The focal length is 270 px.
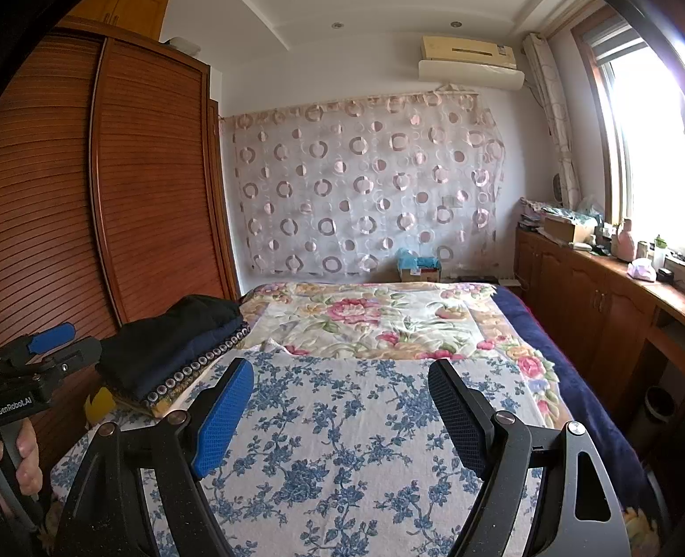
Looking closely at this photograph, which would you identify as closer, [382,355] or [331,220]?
[382,355]

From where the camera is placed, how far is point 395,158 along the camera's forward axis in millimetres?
1873

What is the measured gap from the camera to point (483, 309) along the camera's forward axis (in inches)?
42.72

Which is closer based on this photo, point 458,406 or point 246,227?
point 458,406

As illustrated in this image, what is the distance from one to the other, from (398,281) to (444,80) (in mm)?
1663

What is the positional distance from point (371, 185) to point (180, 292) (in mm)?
1500

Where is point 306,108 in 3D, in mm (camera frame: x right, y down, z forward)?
(-277, -1329, 1841)

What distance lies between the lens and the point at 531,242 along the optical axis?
1679 millimetres

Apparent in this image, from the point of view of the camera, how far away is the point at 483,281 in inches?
74.54

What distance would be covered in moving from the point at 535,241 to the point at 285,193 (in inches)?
75.99

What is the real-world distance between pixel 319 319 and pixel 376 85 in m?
1.79

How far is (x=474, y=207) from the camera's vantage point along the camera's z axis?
6.161 feet

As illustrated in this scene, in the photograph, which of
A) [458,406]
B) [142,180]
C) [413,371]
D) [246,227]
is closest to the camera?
[458,406]

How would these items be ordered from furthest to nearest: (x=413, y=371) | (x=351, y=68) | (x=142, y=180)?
(x=351, y=68) > (x=142, y=180) > (x=413, y=371)

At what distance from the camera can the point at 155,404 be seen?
27.8 cm

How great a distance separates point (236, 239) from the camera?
2.24 meters

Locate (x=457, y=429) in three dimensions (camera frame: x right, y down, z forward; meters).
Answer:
(0.040, 0.051, 0.078)

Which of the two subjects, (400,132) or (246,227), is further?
(246,227)

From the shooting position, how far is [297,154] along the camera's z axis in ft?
6.43

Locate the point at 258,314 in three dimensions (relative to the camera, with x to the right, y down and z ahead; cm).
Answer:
(-37.0, 15.6, 117.2)

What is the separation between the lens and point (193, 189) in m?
1.09

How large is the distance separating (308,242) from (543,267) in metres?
1.77

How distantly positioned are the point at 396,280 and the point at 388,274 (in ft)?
0.25
